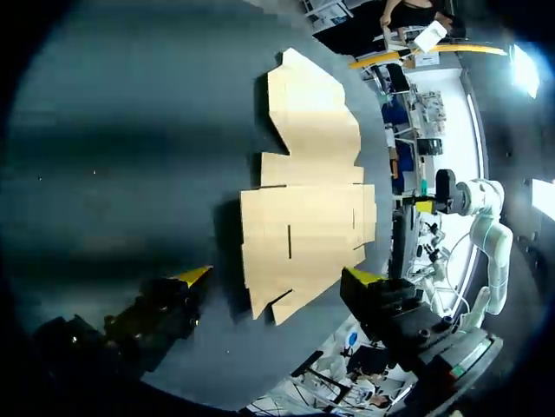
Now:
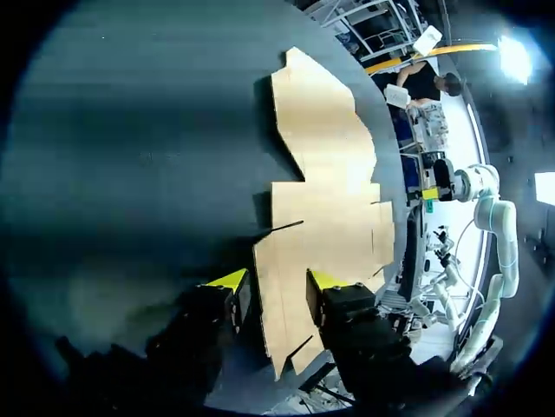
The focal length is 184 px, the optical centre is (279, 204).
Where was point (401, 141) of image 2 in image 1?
[396, 125]
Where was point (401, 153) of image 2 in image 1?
[397, 138]
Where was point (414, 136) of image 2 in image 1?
[411, 122]
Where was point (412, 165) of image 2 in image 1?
[407, 150]
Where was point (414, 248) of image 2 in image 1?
[403, 241]
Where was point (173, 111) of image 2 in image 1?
[132, 255]
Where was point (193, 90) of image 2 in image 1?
[139, 228]
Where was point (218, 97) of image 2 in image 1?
[164, 225]
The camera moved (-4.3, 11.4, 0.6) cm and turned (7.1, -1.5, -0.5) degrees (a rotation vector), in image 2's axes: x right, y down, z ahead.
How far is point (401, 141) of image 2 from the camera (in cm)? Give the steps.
In image 1: (396, 125)
Lens distortion: too large to triangulate
Depth ≈ 338.4 cm
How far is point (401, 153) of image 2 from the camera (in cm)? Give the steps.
In image 1: (397, 138)
Lens distortion: too large to triangulate
Depth ≈ 342.6 cm
